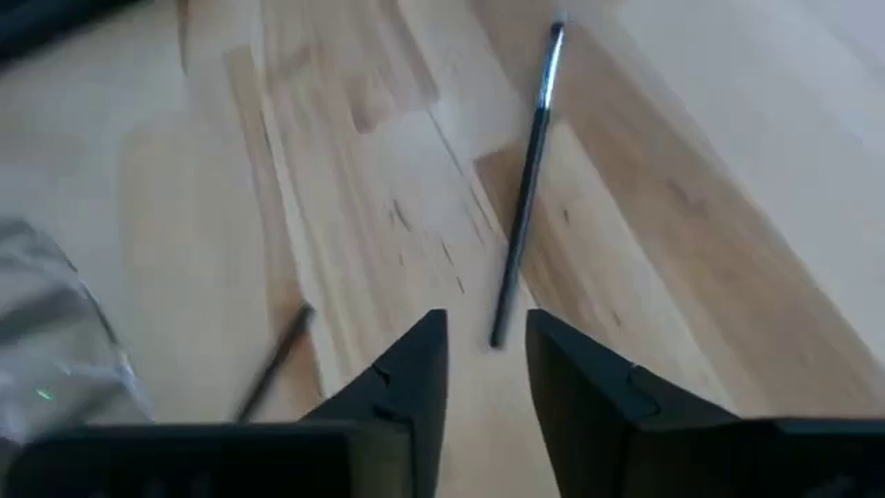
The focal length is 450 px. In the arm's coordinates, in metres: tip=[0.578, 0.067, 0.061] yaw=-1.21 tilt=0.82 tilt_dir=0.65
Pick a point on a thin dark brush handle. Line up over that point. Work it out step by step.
Thin dark brush handle: pixel (542, 115)
Where the gripper would land: (526, 362)
Gap right in the image ≈ 0.014 m
Gap up in the image ≈ 0.102 m
Image right, in the arm's axes = (cos(yaw), sin(yaw)) = (cos(-1.21), sin(-1.21)) = (0.353, -0.936)
Image up, in the arm's axes = (-sin(yaw), cos(yaw)) = (0.936, 0.353)
Move = gap right · image right + gap up · image up = 0.014 · (0.353, -0.936) + 0.102 · (0.936, 0.353) = (0.100, 0.023) m
Target = tip + move = (0.578, 0.067) + (0.100, 0.023) = (0.678, 0.090) m
Distance to move = √(0.100² + 0.023²) = 0.103 m
Already lined up (within 0.02 m)? 0.103 ≥ 0.02, so no
